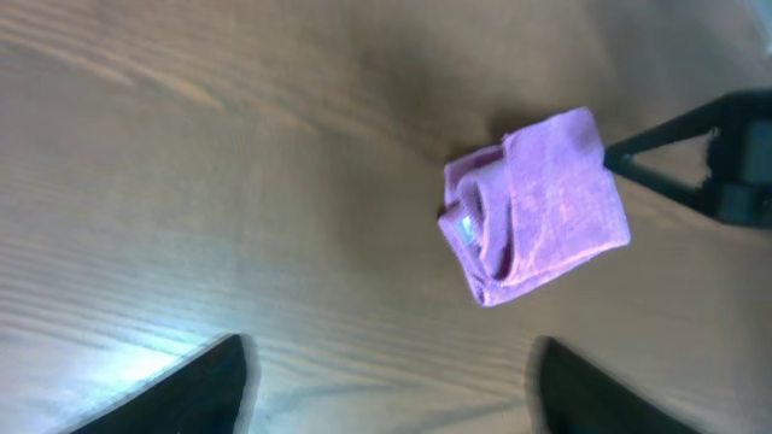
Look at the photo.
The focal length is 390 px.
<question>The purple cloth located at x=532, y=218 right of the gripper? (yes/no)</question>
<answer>Yes</answer>
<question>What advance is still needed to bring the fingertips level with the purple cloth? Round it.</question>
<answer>21 cm</answer>
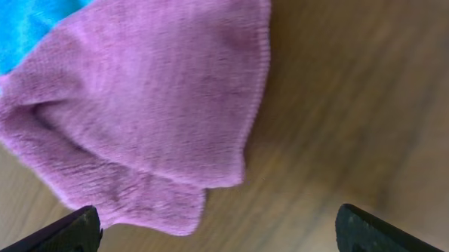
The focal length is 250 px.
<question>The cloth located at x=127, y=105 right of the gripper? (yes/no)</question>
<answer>No</answer>
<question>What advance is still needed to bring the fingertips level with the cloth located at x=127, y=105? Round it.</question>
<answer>8 cm</answer>
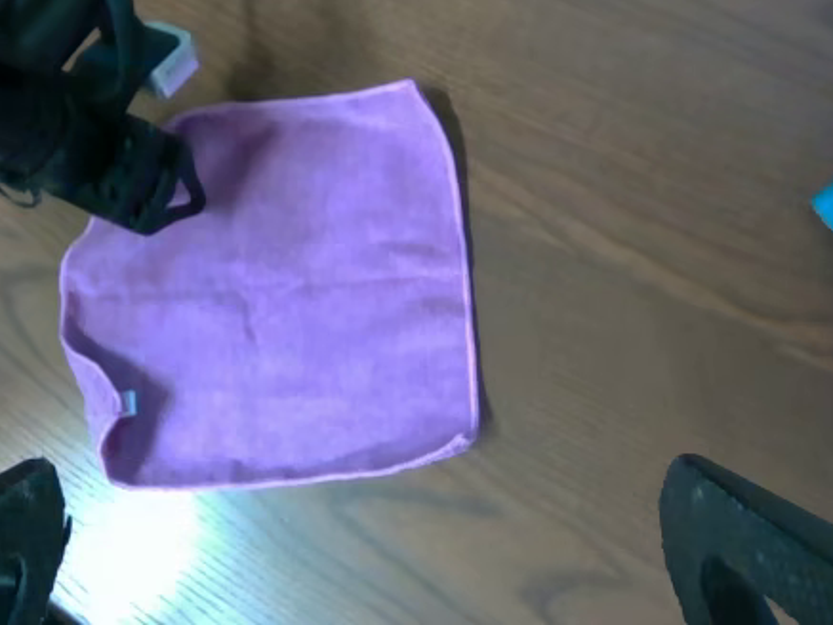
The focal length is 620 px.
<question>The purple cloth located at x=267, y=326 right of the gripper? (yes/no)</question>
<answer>No</answer>
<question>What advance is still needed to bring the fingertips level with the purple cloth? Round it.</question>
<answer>32 cm</answer>
